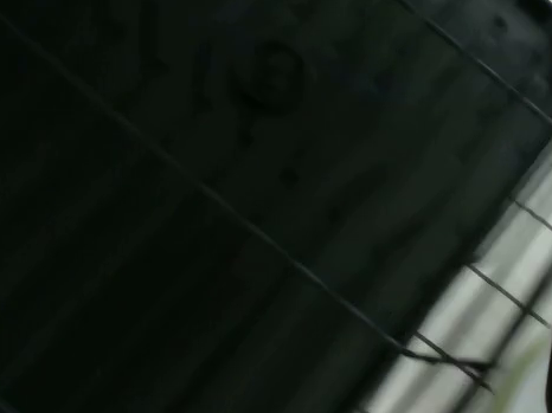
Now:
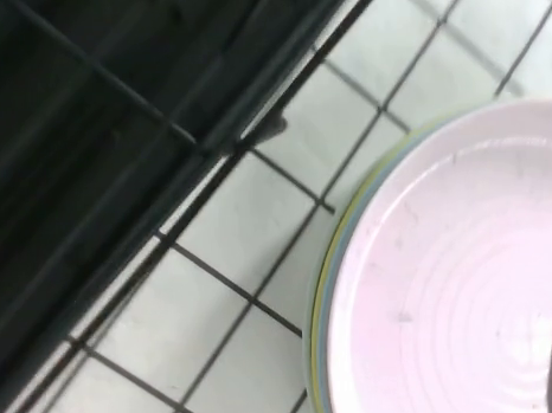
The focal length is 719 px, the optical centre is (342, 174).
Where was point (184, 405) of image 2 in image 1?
out of view
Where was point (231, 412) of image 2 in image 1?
out of view
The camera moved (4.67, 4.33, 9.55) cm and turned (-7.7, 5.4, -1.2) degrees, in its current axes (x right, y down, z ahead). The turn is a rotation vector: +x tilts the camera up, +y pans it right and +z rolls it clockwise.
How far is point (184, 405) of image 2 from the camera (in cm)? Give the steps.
Match in image 1: out of view, so can't triangulate
Depth: about 31.8 cm
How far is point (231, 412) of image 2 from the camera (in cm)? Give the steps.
Match in image 1: out of view, so can't triangulate
Depth: about 32.5 cm
